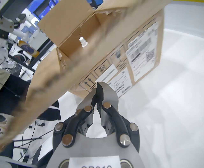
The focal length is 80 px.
[request] Estimate how far the spot at pixel 134,36 lies from the labelled box wall located at 127,63 in the physical scene. Give it in centimetres.
[reply] 5.5 cm
[request] Please determine whether the labelled box wall located at 127,63 is closer to the camera than the spot at pixel 114,83. Return a boolean.
[reply] true
[request] the depth at the spot at pixel 71,56 in centimetres?
[reply] The camera is 34.6 cm from the spot at pixel 71,56.
[request] Distance from the spot at pixel 74,10 to the spot at pixel 114,83 in centimetres?
[reply] My estimate is 34.1 cm.
[request] Of the spot at pixel 83,132 and the spot at pixel 74,10, is the latter farther from the camera? Return a boolean.
[reply] true
[request] What's the range from the camera to the spot at pixel 142,104 in centimetres?
[reply] It's 21.6 cm away.
[request] Depth of the spot at pixel 134,36 from the viewer in centimetres?
[reply] 12.9 cm, roughly.
